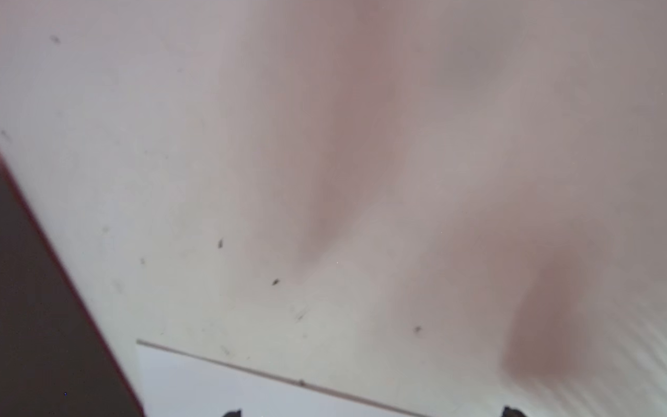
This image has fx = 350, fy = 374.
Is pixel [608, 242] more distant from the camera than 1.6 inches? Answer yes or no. yes
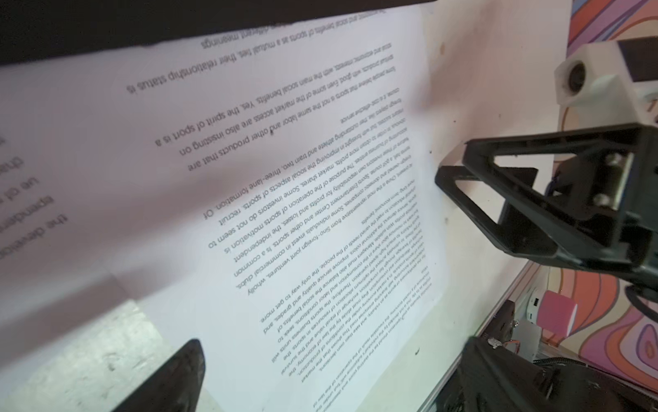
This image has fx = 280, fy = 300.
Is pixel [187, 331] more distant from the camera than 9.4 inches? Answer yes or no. no
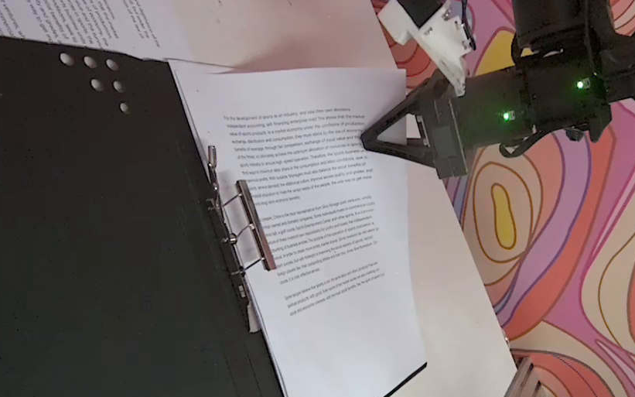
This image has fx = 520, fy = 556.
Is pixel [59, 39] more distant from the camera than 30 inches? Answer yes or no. no
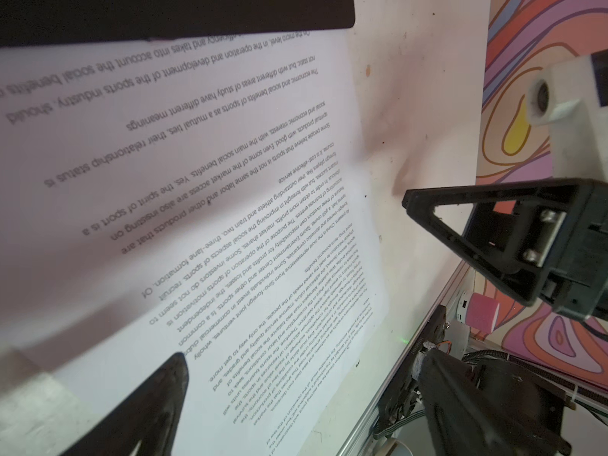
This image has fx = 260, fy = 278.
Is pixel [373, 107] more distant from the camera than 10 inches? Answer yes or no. no
